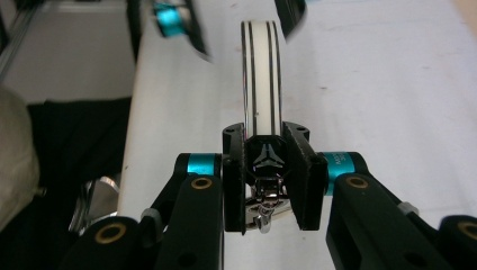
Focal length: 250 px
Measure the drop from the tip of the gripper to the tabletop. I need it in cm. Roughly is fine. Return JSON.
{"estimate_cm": 17}
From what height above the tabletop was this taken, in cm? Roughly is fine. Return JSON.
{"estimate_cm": 28}
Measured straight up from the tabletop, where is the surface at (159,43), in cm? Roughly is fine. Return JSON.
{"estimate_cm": 0}
